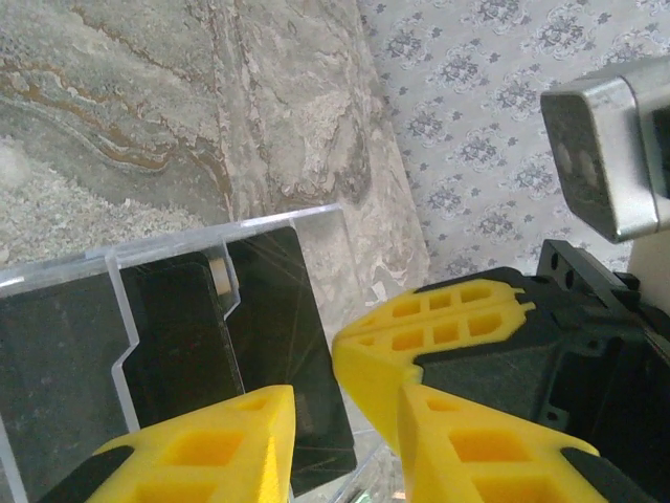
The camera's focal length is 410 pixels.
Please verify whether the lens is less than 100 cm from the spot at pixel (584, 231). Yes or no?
Yes
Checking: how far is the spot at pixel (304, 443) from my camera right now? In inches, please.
5.7 in.
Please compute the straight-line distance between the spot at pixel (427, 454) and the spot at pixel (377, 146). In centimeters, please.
About 43.5 cm, straight-line.
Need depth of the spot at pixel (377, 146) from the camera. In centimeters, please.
About 47.0 cm from the camera.
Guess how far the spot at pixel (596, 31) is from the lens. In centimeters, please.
The spot at pixel (596, 31) sits about 49.3 cm away.
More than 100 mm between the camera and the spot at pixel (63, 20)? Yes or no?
Yes
